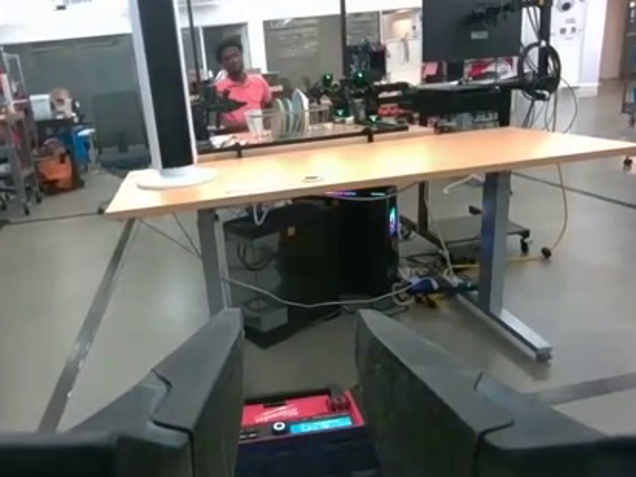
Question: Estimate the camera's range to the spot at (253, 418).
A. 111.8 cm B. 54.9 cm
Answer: A

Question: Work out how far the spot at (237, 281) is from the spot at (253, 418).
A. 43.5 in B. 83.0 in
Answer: A

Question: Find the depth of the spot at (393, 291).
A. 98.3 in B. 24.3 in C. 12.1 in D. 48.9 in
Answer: A

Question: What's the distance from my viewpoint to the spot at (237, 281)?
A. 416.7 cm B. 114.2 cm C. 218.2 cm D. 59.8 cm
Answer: C

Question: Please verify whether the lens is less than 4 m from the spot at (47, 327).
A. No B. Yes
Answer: B

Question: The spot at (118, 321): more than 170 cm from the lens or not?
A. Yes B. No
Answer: A

